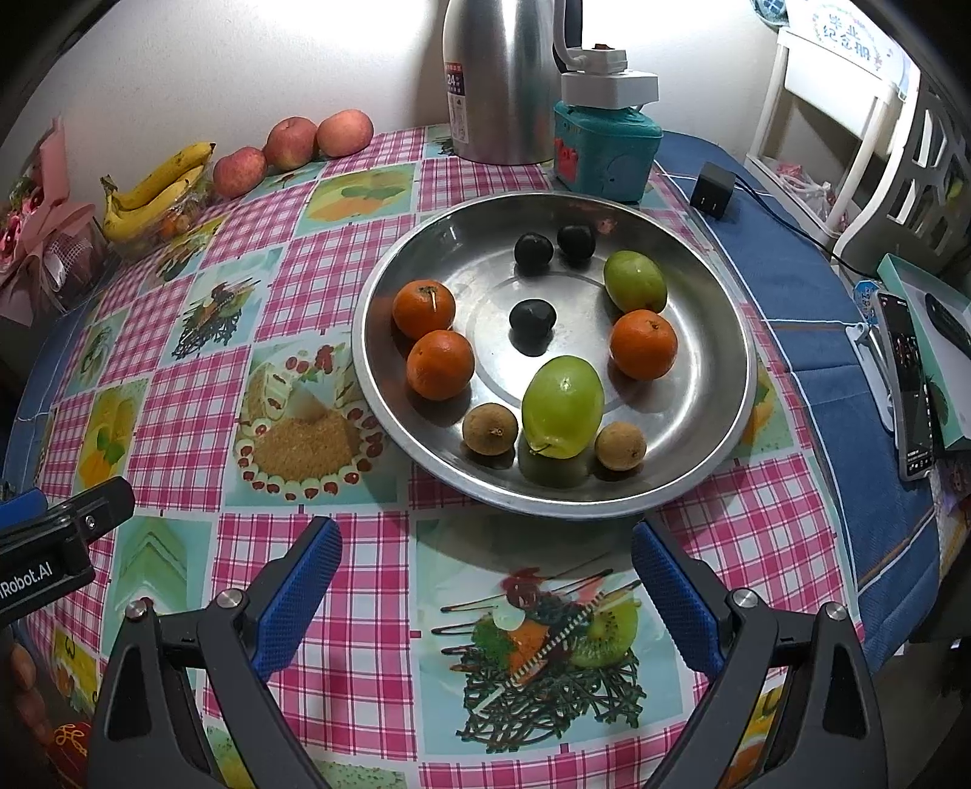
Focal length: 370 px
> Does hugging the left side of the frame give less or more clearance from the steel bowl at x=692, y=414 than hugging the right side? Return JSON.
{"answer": "more"}
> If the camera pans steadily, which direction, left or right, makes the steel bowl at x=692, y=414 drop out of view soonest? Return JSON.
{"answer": "left"}
